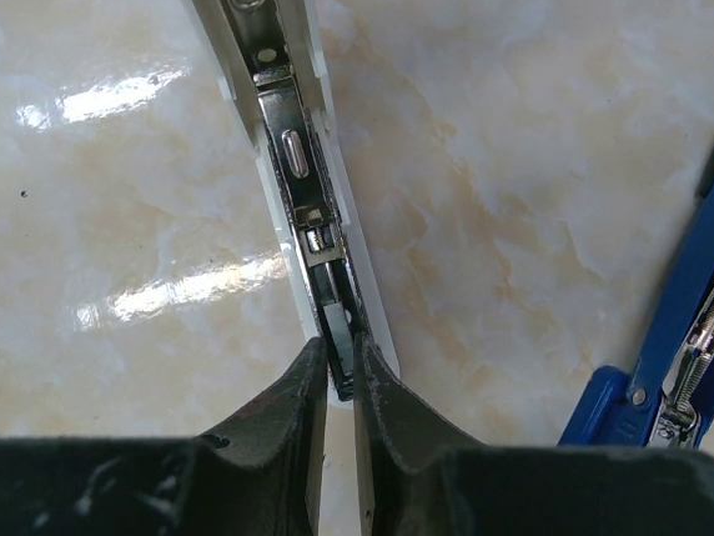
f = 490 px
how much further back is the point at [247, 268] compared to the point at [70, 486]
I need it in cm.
15.0

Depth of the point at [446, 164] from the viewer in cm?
18.4

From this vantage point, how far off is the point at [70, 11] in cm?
17.8

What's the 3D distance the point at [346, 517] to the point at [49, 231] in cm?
15.4

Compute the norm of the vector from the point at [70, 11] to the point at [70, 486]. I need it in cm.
20.2

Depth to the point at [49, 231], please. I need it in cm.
17.8

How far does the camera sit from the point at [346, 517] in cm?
18.3

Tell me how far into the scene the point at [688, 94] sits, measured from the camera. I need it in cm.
18.8

